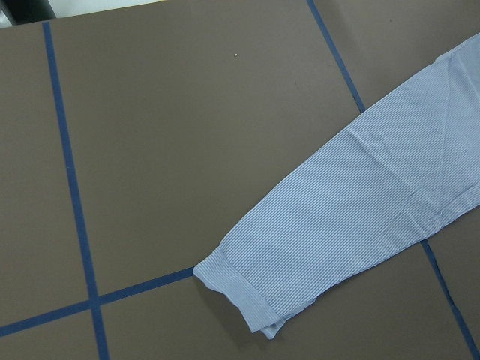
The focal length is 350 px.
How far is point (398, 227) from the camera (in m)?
0.45
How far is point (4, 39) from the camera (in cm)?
47.8
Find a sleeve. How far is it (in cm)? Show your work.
Pixel: (395, 176)
Edges: (328, 142), (404, 247)
Span in pixels = √((404 − 328)² + (247 − 142)²) = 130 px
Real span ≈ 16.6 cm
Depth = focal length × real span / span in pixels = 350 × 16.6 / 130 = 44.7 cm
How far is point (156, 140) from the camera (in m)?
0.45
